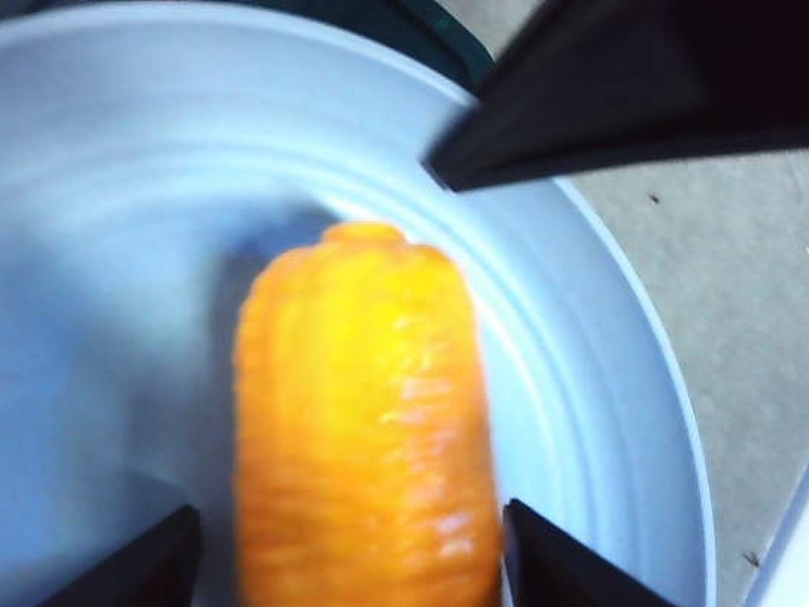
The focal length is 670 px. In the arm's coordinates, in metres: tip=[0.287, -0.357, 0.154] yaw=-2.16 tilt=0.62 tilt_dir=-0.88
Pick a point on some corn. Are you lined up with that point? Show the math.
Corn: pixel (367, 477)
Spot straight below the gripper: (359, 521)
Gap right in the picture ≈ -0.003 m
Gap up in the picture ≈ 0.006 m
Picture right, in the arm's axes = (cos(yaw), sin(yaw)) = (cos(-2.16), sin(-2.16)) = (-0.556, -0.831)
Picture up, in the arm's axes = (-sin(yaw), cos(yaw)) = (0.831, -0.556)
Move = gap right · picture right + gap up · picture up = -0.003 · (-0.556, -0.831) + 0.006 · (0.831, -0.556) = (0.007, -0.001) m
New position = tip + move = (0.287, -0.357) + (0.007, -0.001) = (0.294, -0.358) m
Length of the move = √(0.007² + (-0.001)²) = 0.007 m
Lined up (within 0.02 m)? 0.007 < 0.02, so yes
